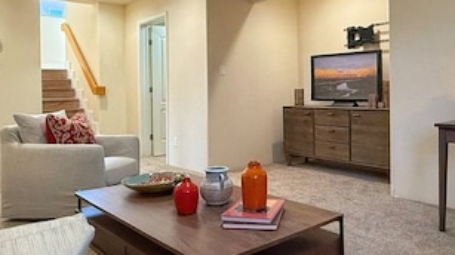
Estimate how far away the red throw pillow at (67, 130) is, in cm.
305.1
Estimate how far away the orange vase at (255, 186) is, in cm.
169.0
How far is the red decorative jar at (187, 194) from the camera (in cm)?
177.0
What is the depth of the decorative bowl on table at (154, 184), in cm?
213.3
